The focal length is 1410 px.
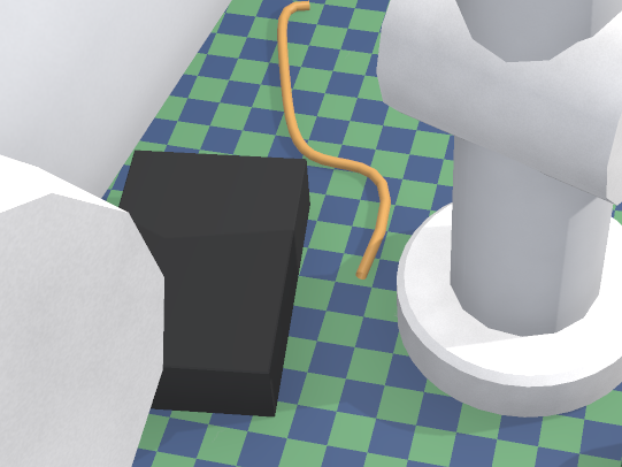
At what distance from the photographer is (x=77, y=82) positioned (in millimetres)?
249

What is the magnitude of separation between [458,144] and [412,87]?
2.17 inches

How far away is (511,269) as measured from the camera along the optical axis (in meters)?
0.673

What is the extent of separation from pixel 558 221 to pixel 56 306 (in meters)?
0.441

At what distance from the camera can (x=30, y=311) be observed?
0.742ft

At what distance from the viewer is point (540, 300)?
68.8 cm

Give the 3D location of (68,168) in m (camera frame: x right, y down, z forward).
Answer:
(-0.043, -0.012, 0.253)

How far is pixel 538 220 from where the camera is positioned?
0.642 metres

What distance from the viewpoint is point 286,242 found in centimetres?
75.3

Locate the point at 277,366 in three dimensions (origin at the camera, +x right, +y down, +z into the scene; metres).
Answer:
(-0.017, 0.068, 0.726)

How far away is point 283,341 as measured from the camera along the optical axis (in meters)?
0.742

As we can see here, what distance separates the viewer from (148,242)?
75.8 centimetres

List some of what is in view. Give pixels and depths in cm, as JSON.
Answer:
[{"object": "box", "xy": [222, 272], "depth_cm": 74.2}]

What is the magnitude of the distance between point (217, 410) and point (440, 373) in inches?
4.58
